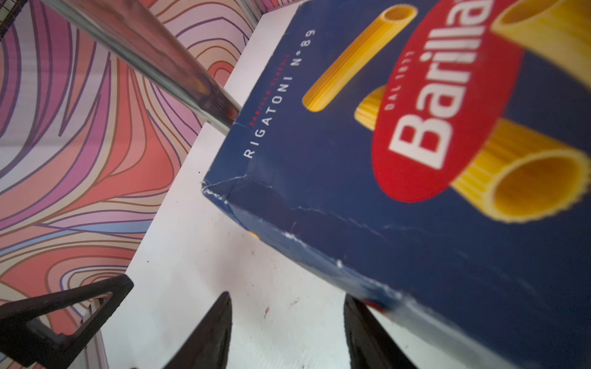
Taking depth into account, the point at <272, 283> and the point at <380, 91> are 8.1 in apart.
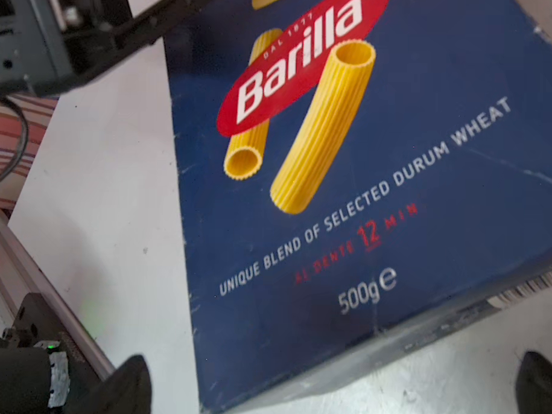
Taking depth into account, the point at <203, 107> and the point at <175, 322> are 5.8 in apart.
